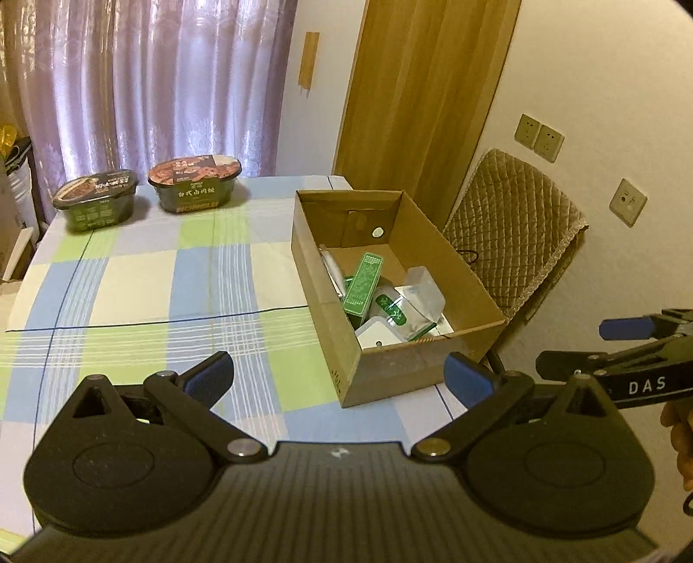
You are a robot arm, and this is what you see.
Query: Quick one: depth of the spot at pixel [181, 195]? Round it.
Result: 60 centimeters
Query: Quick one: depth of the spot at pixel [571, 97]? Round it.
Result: 60 centimeters
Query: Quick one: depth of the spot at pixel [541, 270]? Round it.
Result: 73 centimeters
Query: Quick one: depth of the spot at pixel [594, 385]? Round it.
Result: 7 centimeters
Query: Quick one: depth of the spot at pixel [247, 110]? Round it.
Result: 141 centimeters
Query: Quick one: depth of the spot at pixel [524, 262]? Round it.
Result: 78 centimeters
